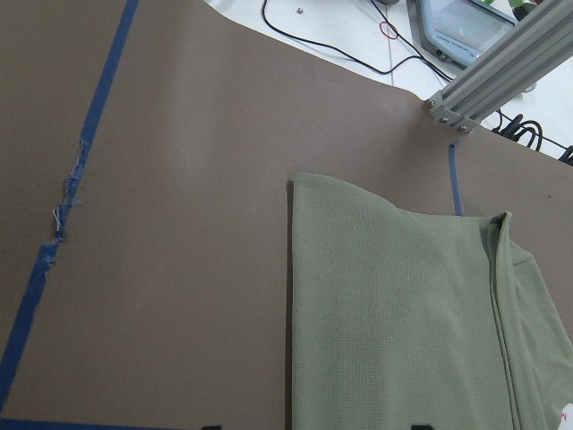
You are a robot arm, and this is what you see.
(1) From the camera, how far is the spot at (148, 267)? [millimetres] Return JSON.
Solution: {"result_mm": 309}
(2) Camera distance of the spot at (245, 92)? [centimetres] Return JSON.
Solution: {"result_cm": 41.9}
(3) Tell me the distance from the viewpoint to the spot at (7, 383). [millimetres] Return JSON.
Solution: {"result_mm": 245}
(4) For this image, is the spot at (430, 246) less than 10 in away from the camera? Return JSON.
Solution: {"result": false}
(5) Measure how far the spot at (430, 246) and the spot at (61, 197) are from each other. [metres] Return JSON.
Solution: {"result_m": 0.350}
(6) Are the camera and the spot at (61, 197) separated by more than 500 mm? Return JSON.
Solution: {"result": false}
